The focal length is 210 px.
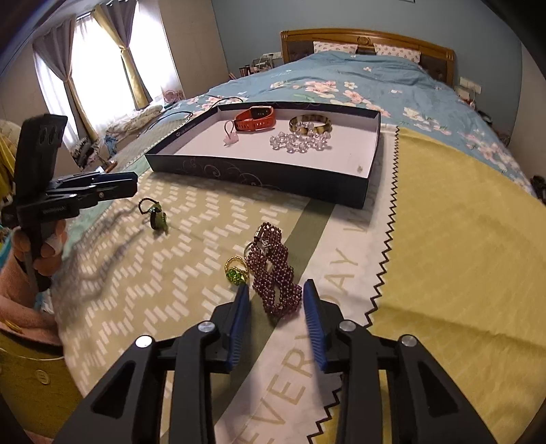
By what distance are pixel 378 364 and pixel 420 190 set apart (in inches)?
7.04

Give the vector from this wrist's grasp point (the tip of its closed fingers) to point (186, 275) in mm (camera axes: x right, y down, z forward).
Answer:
(-69, -7, 21)

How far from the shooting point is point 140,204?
0.731 feet

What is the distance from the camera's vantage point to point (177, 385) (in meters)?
0.046

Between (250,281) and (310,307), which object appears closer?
(310,307)

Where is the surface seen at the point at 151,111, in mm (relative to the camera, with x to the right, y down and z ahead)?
(-1351, -1370, 1707)

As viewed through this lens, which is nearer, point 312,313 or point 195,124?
point 312,313

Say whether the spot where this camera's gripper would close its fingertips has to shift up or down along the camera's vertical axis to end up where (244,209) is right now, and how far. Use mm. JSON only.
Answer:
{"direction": "up", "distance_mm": 61}

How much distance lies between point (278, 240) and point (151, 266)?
11.3 centimetres

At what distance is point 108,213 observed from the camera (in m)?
0.230

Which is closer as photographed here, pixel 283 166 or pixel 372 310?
pixel 372 310

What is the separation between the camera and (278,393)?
0.297 ft

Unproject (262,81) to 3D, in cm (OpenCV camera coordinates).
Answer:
(-6.4, -88.6, 95.5)

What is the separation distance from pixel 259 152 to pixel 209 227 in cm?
12.3

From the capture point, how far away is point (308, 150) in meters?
0.233

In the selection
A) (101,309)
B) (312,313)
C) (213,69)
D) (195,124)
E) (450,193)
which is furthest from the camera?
(213,69)

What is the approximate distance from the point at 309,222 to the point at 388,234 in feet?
0.210

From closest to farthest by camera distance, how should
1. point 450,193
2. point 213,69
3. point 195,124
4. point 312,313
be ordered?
point 312,313
point 450,193
point 195,124
point 213,69

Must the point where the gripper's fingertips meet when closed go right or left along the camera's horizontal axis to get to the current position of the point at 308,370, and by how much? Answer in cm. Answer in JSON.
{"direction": "right", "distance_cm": 1.8}

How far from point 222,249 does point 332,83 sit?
84.3 cm

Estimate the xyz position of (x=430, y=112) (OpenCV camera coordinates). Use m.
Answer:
(0.638, -0.509, 0.563)

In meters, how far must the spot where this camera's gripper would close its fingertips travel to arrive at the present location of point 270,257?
0.028

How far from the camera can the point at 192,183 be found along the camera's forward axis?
22.8cm

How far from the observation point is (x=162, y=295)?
0.461ft

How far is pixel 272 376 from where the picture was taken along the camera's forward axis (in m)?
0.098

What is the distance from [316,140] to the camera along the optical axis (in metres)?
0.246

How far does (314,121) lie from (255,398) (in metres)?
0.343
